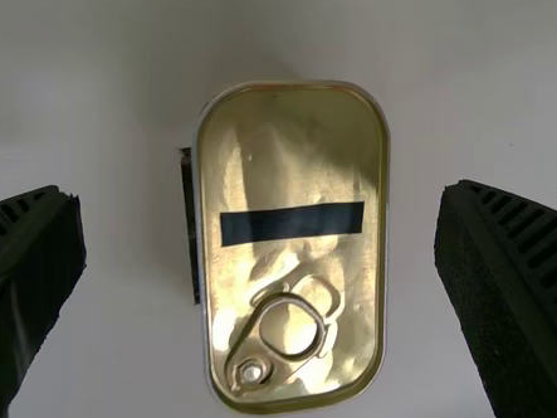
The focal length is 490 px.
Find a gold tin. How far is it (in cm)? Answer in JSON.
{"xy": [293, 163], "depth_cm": 13.8}
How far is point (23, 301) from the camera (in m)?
0.088
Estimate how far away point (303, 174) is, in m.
0.140
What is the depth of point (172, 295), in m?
0.185
